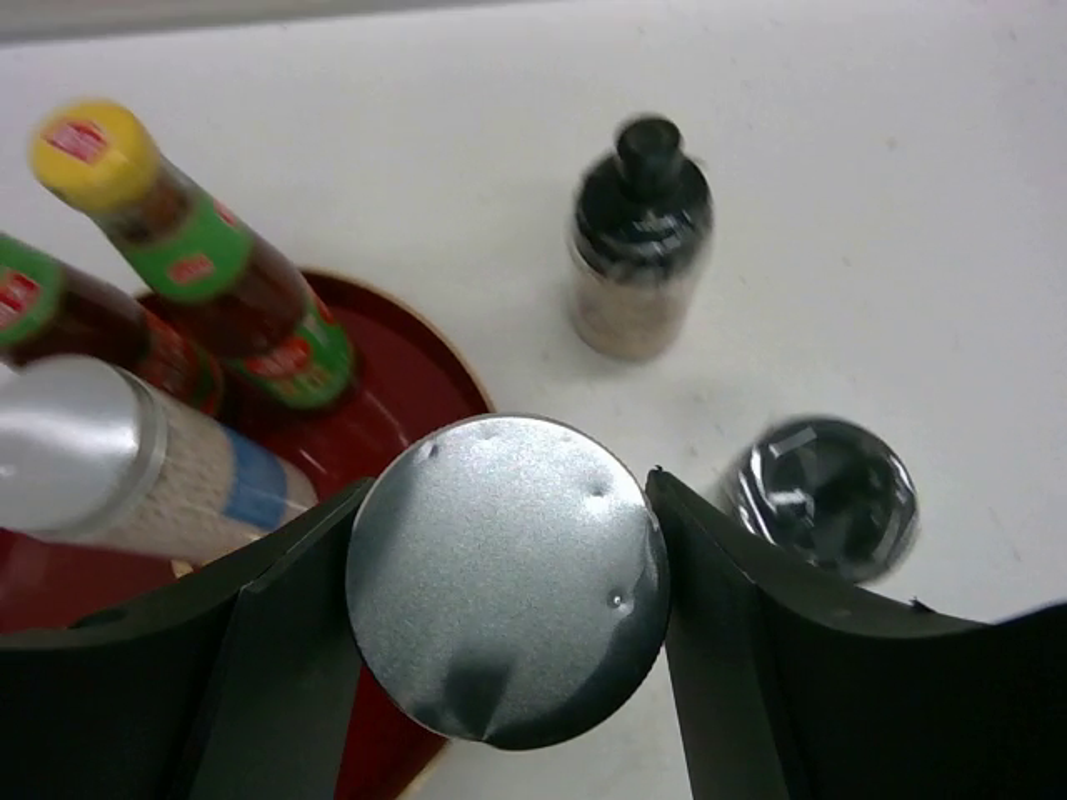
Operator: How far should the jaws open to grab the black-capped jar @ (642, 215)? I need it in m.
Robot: Roughly 0.057 m
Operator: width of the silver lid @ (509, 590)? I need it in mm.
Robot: Roughly 54 mm
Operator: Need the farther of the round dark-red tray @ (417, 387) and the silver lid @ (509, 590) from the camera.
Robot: The round dark-red tray
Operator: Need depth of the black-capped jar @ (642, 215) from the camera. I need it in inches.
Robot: Roughly 10.3 in
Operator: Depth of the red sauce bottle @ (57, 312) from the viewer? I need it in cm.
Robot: Roughly 24.5 cm
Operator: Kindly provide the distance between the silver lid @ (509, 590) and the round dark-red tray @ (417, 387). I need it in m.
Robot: Roughly 0.262 m
